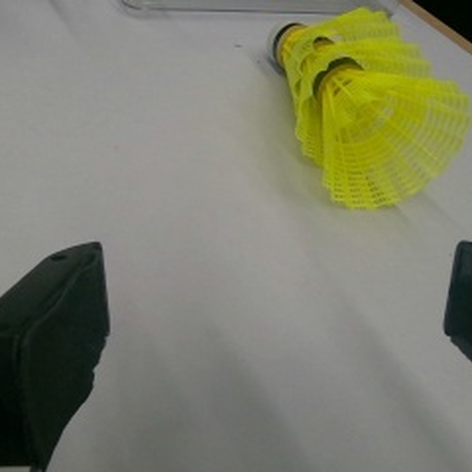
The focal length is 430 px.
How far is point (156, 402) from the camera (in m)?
0.122
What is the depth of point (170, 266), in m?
0.152
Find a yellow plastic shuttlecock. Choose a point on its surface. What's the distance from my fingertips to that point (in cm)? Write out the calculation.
Where the fingertips would meet: pixel (272, 260), depth ≈ 11.2 cm
Yellow plastic shuttlecock: pixel (382, 118), depth ≈ 19.6 cm
Ahead = object depth − fingertip depth = 19.6 − 11.2 = 8.4 cm
Right of the fingertips ≈ 5.7 cm
Down from the fingertips ≈ -6.0 cm
Straight-line distance = √(ahead² + right² + down²) = √(8.4² + 5.7² + (-6.0)²) = 11.8 cm
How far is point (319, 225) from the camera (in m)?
0.187
